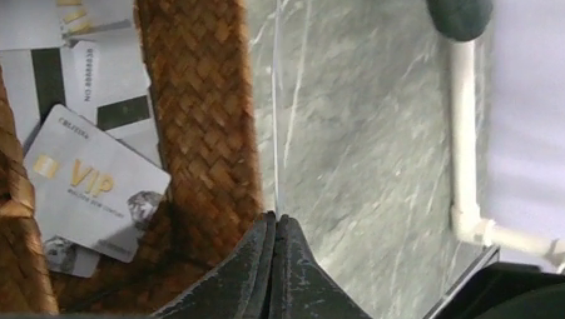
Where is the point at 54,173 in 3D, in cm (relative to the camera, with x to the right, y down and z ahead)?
(-10.5, 0.6, 25.3)

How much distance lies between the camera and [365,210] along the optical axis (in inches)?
19.83

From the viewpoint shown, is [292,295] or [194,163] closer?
[292,295]

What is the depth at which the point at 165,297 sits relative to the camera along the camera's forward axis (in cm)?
28.7

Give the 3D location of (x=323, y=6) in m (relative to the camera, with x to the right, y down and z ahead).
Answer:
(0.032, -0.116, 0.410)

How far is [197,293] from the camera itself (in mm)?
91

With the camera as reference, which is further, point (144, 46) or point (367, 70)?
point (367, 70)

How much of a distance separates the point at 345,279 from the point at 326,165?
4.71 inches

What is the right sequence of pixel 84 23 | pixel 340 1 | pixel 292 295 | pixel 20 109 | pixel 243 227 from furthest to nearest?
1. pixel 340 1
2. pixel 243 227
3. pixel 84 23
4. pixel 20 109
5. pixel 292 295

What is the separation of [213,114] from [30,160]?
85 mm

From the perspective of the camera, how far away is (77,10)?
0.835 ft

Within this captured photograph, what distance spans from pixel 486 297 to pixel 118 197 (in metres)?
0.227

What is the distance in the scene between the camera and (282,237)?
122 millimetres

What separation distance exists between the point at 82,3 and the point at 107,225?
0.111 m

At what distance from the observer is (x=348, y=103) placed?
1.496ft

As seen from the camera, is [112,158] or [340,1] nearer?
[112,158]

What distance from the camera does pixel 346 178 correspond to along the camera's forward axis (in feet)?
1.548

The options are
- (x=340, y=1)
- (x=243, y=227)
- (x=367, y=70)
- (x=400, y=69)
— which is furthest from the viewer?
(x=400, y=69)

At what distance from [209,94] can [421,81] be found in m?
0.339

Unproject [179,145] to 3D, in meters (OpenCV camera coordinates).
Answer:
(-0.056, -0.008, 0.300)

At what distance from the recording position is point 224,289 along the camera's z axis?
3.62 inches

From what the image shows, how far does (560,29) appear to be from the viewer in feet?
2.269

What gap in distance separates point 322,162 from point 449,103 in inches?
9.39
